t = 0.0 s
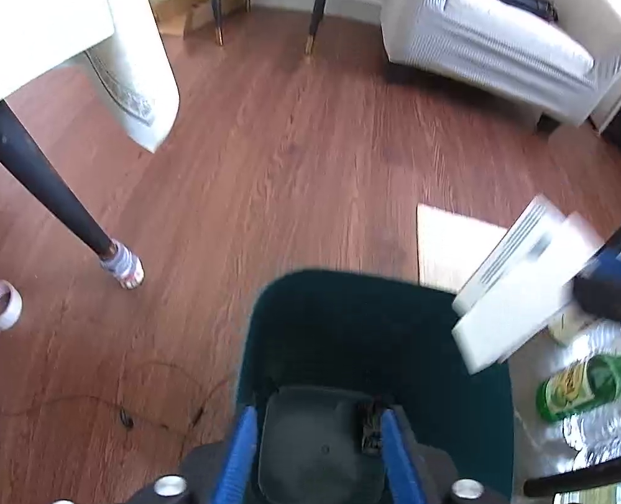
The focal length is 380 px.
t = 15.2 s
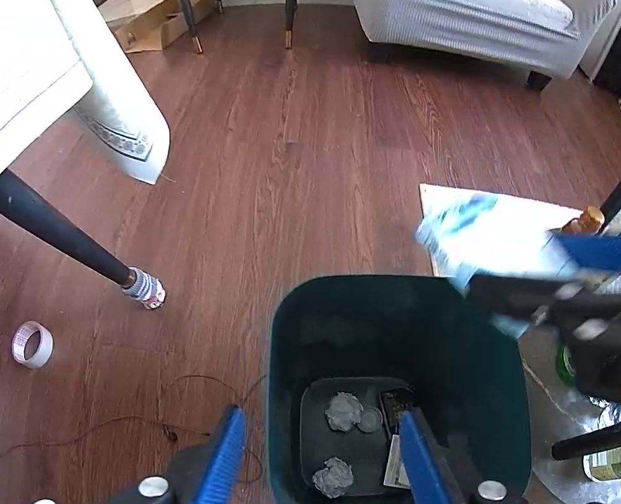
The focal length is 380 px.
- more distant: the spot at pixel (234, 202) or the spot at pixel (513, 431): the spot at pixel (234, 202)
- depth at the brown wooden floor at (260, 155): 82 cm
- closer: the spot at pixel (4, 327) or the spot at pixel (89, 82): the spot at pixel (89, 82)
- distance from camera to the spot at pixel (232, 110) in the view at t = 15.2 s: 92 cm
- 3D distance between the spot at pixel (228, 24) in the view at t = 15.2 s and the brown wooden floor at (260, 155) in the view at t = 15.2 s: 82 cm
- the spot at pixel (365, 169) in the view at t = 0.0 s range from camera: 82 cm
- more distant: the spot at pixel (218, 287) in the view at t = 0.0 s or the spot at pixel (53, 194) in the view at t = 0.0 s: the spot at pixel (218, 287) in the view at t = 0.0 s
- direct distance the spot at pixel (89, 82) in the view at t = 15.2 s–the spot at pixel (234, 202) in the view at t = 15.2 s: 50 cm
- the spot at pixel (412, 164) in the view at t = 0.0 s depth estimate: 85 cm
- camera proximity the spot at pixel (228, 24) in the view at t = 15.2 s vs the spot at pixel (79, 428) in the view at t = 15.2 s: the spot at pixel (79, 428) in the view at t = 15.2 s
